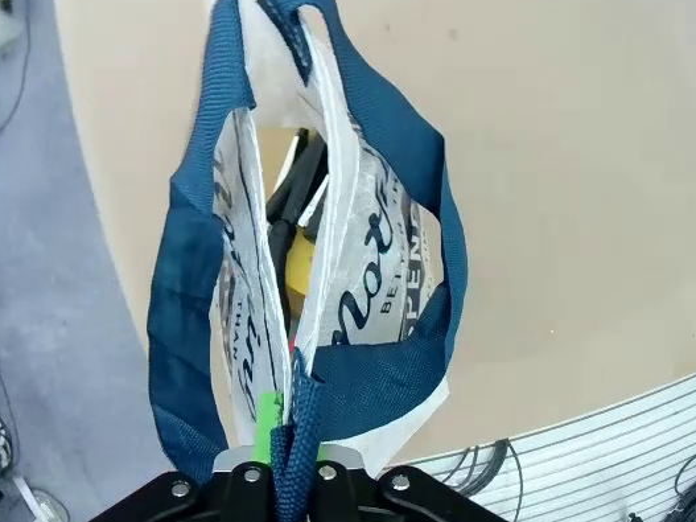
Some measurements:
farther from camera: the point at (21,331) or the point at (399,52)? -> The point at (21,331).
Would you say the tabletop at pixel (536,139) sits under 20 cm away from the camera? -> Nope.
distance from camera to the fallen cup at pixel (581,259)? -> The camera can't see the fallen cup from here.
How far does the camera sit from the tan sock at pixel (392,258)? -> I can't see the tan sock here.
